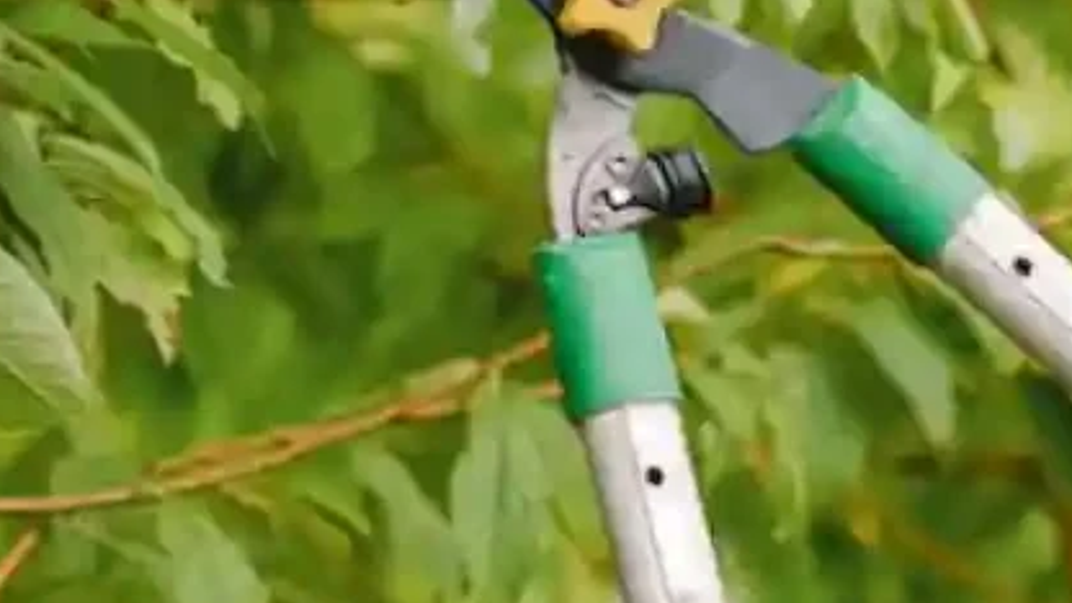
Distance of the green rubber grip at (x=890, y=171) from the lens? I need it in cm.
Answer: Its depth is about 142.1 centimeters.
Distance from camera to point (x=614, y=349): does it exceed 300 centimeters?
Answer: No.
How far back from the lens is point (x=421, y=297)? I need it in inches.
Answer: That's 86.5 inches.
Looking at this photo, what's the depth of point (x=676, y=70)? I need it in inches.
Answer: About 56.5 inches from the camera.
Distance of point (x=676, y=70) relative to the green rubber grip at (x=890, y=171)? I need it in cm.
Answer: approx 7.8 centimeters
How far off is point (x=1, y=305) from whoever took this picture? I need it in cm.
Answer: It's roughly 153.3 centimeters from the lens.
